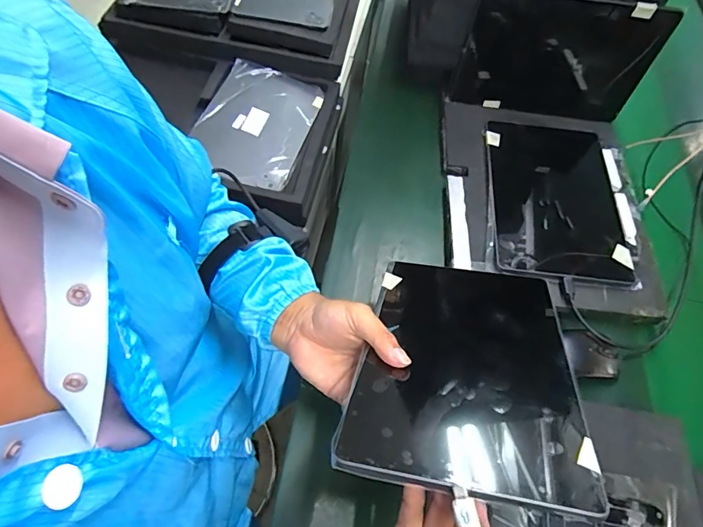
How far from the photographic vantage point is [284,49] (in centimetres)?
76.6

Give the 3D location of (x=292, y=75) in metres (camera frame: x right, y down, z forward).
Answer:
(-0.105, -0.331, 0.772)

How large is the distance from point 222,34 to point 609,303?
733 millimetres

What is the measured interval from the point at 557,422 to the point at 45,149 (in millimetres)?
338

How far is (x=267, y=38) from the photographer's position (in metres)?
0.762

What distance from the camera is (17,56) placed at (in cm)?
20.8

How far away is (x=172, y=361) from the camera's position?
32.1 centimetres

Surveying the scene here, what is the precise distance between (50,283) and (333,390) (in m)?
0.243

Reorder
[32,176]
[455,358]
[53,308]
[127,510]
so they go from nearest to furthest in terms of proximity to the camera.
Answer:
1. [32,176]
2. [53,308]
3. [127,510]
4. [455,358]

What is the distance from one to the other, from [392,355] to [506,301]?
0.474 feet

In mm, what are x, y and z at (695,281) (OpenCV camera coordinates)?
(473, 25, 603)

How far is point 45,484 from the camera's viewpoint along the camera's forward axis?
8.34 inches

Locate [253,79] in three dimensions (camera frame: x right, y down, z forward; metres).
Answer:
(-0.170, -0.320, 0.761)

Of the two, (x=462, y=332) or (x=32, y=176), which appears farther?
(x=462, y=332)

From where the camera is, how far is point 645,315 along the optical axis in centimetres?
51.4

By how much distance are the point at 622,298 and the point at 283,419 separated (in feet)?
2.748

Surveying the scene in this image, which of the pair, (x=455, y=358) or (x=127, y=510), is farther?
(x=455, y=358)

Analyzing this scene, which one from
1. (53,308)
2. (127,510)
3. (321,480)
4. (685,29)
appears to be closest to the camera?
(53,308)

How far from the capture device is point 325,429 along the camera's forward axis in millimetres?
459

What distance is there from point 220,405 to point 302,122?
0.502 metres

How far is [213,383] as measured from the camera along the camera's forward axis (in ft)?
1.344

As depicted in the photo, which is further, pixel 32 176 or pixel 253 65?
pixel 253 65

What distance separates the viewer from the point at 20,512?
0.660 ft
